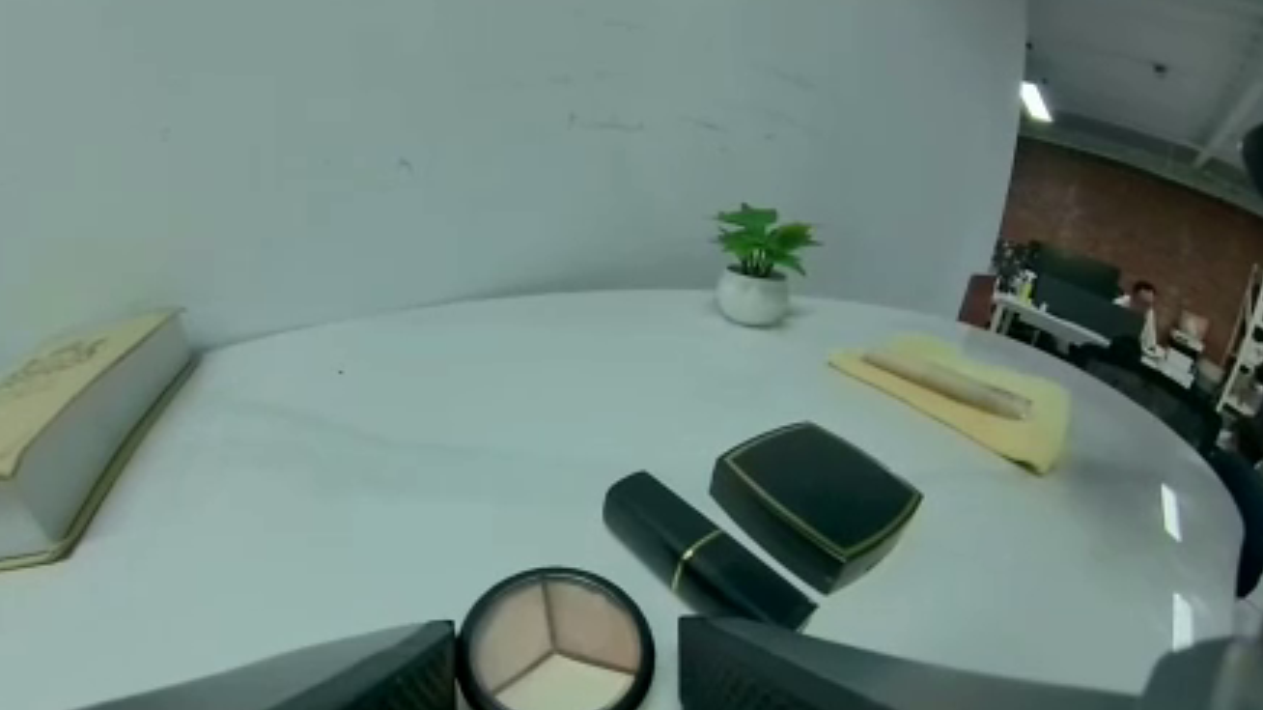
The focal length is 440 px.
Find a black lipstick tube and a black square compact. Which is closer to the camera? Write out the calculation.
Black lipstick tube: pixel (708, 552), depth ≈ 12.3 cm
Black square compact: pixel (818, 497), depth ≈ 14.4 cm
Comparison: 12.3 < 14.4
Closer: black lipstick tube
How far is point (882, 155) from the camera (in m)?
0.625
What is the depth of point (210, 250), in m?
0.269
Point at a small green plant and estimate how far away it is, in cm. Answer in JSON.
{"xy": [757, 256], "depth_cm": 31.3}
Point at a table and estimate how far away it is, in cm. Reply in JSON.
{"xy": [383, 465], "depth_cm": 18.6}
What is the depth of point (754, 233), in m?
0.323
